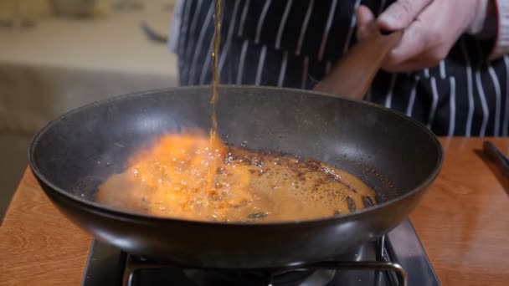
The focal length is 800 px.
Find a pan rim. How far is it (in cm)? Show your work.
Location: (195, 222)
Edge pixels: (31, 168), (439, 165)
Span in pixels = √((439 - 31)² + (168 - 165)²) = 408 px
Actual span ≈ 25.0 cm
Depth = focal length × actual span / span in pixels = 800 × 25.0 / 408 = 49.0 cm
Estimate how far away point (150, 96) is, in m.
0.682
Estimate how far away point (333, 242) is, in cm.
50.4
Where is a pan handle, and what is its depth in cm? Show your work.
Location: (360, 65)
Edge pixels: (331, 94), (402, 30)
Span in pixels = √((402 - 331)² + (94 - 30)²) = 96 px
Actual span ≈ 8.3 cm
Depth = focal length × actual span / span in pixels = 800 × 8.3 / 96 = 69.2 cm
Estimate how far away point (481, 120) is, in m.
0.881
